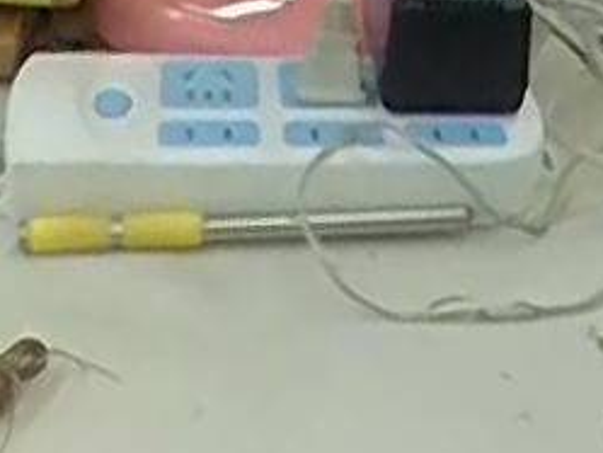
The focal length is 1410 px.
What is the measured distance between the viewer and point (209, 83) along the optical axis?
51.6 cm

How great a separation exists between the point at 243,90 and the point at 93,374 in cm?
13.3

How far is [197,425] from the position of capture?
405 millimetres

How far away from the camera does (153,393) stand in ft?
1.37

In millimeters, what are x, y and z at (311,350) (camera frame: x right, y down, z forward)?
(3, 38, 433)

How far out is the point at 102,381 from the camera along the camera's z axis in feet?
1.38

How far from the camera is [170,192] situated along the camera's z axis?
0.47m

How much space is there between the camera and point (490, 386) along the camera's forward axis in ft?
1.40

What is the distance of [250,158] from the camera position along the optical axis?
0.47m

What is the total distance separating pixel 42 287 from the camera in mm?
449

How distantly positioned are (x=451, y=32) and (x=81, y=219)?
14.4 cm

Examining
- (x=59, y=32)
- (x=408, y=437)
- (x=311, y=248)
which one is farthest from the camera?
(x=59, y=32)

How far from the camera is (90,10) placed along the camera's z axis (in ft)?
1.92

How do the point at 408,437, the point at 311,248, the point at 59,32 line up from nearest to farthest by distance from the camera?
the point at 408,437
the point at 311,248
the point at 59,32

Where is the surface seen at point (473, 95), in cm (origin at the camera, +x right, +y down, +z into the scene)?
(6.2, -4.7, 50.3)

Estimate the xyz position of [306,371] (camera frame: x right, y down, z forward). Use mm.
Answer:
(2, 44, 426)

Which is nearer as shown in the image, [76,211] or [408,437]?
[408,437]

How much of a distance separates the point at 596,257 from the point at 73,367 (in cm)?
17.9

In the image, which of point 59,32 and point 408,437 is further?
point 59,32

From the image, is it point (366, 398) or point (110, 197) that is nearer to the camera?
point (366, 398)

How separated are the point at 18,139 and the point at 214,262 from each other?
81 millimetres

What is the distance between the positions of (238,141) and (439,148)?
69 millimetres

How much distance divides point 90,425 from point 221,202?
0.316ft
